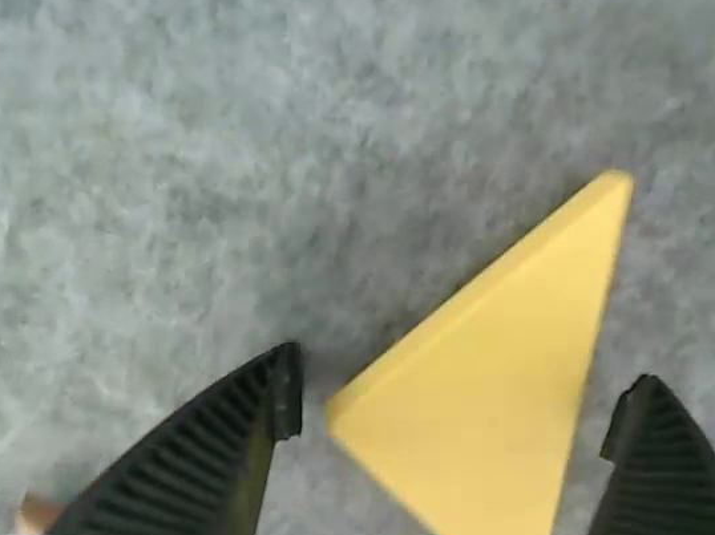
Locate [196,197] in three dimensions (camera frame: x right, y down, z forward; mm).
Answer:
(-29, -13, 107)

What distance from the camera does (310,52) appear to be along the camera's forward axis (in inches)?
3.97

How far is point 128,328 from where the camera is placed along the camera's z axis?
0.375ft

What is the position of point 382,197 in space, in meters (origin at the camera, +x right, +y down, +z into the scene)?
(0.004, -0.013, 0.110)

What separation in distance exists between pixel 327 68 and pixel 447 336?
54 millimetres

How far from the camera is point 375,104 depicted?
4.12 inches

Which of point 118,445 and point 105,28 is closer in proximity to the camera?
point 105,28

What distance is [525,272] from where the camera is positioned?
0.114 meters

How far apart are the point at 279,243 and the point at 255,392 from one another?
1.07 inches

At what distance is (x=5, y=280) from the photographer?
109 millimetres

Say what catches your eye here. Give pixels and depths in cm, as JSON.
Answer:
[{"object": "yellow triangle", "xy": [505, 416], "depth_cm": 12.5}]

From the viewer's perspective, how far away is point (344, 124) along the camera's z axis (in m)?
0.105

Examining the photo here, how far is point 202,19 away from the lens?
0.098 m

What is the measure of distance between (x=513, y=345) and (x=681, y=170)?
0.144 feet

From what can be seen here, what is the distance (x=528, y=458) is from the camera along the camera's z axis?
5.08 inches

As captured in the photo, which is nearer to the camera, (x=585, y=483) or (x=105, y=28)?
(x=105, y=28)
